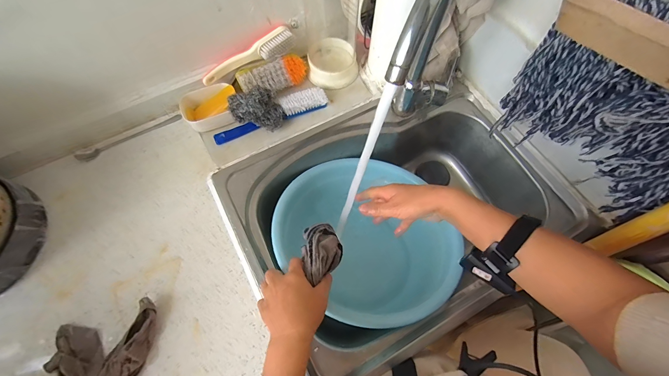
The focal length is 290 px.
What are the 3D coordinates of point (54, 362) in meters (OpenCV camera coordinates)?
(-0.393, 0.245, 0.414)

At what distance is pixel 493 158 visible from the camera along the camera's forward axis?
62.8 centimetres

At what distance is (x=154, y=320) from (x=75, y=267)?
0.571 ft

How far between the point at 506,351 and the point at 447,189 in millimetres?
570

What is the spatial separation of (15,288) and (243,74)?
0.517 m

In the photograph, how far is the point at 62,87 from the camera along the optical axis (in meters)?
0.490

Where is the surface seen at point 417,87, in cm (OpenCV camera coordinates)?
(15.2, -18.3, 53.9)

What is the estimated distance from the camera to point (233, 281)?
478 mm

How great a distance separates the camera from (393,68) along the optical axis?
12.32 inches

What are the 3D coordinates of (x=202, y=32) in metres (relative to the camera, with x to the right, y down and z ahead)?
(-0.236, -0.280, 0.528)

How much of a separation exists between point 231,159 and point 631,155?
23.57 inches

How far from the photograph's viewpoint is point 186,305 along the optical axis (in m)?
0.463

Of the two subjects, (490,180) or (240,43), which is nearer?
(240,43)

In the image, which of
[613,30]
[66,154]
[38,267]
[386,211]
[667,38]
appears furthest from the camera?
[66,154]

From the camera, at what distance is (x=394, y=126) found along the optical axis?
61.6 centimetres

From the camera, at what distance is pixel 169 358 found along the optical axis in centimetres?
43.5

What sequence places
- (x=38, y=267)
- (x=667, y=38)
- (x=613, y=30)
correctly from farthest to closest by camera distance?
1. (x=38, y=267)
2. (x=613, y=30)
3. (x=667, y=38)

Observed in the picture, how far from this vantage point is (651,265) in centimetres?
55.5

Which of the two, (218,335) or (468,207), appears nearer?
(468,207)

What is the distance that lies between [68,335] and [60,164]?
0.306m

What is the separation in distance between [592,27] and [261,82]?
497 mm

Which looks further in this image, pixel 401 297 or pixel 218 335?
pixel 401 297

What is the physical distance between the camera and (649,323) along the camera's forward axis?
0.240 meters
